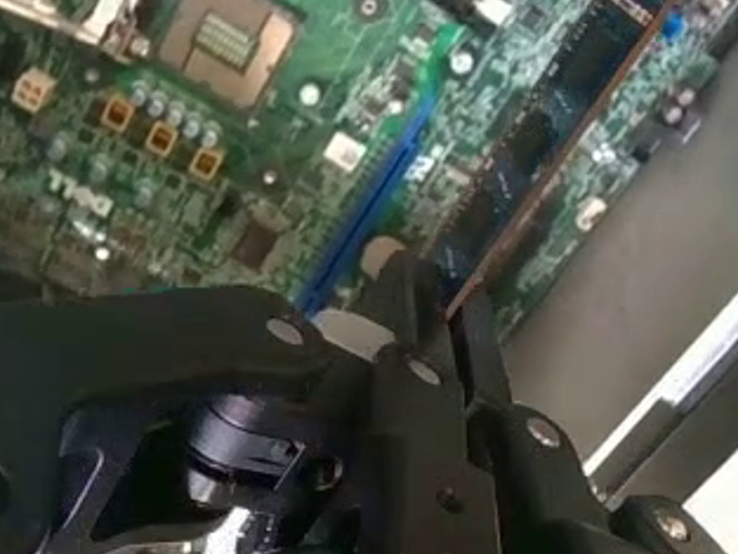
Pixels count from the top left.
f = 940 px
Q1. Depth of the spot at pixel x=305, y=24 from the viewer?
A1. 13.5 inches

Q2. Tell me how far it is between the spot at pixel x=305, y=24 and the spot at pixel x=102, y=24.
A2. 2.8 inches

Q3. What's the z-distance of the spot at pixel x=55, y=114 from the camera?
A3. 14.2 inches

